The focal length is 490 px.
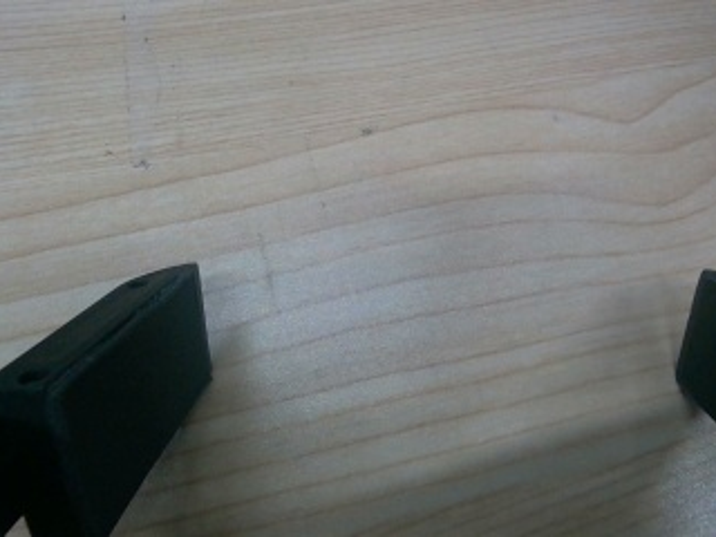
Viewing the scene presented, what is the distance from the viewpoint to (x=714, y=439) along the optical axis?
0.289 ft

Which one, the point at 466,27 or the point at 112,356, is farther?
the point at 466,27

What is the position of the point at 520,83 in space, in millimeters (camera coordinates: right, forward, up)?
(44, 127, 50)

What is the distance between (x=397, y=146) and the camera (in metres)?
0.121

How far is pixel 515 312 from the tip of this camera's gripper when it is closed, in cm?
1.8

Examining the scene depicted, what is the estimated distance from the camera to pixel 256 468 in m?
0.093

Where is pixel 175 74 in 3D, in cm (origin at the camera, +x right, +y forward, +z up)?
(-4.9, 13.5, 5.2)

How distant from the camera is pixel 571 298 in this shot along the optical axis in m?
0.102

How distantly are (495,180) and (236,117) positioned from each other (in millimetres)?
68

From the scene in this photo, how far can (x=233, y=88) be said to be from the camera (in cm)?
13.1

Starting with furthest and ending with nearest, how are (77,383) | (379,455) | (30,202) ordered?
(30,202) → (379,455) → (77,383)

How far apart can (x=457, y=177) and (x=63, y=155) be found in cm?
9.7

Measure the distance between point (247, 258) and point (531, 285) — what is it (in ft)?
0.207

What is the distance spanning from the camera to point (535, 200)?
0.112m

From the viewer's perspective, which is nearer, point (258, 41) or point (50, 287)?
point (50, 287)

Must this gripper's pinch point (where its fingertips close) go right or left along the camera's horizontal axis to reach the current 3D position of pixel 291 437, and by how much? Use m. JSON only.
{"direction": "left", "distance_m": 0.032}

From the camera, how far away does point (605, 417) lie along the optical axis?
0.091 meters

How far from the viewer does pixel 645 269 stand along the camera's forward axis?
0.339 feet

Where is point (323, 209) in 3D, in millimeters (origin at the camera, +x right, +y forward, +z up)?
(-8, 115, 14)

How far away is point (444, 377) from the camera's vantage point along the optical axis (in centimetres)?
9.7

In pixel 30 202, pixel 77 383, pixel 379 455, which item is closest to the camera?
pixel 77 383

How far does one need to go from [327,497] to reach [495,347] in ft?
0.143

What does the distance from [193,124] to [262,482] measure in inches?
3.46

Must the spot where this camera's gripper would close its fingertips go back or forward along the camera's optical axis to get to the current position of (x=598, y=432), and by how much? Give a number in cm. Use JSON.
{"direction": "back", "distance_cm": 2.2}

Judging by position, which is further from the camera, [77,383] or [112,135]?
[112,135]

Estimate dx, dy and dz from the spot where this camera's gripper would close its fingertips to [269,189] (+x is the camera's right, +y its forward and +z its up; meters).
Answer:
(-0.040, 0.006, 0.026)

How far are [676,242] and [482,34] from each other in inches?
3.04
